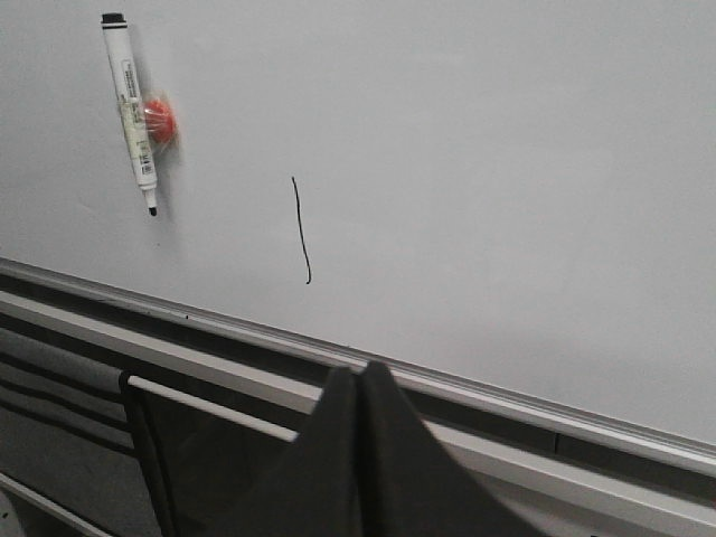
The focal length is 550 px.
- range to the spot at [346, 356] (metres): 0.403
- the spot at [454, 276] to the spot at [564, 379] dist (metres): 0.089
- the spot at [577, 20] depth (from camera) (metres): 0.253
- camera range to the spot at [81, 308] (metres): 0.563
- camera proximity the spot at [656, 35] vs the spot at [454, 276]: spot at [656, 35]
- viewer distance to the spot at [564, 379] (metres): 0.331
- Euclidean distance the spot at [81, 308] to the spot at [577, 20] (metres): 0.520
